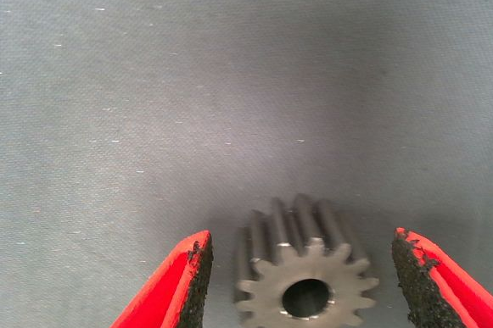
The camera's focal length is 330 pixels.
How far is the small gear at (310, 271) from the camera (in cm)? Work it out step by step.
Actual span: about 3.6 cm
Edge pixels: (238, 271), (363, 271)
Apparent span = 363 - 238 = 125 px
Depth = focal length * actual span / apparent span = 330 * 3.6 / 125 = 9.5 cm
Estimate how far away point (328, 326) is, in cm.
10.0
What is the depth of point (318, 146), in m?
0.106
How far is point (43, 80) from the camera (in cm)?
9.0
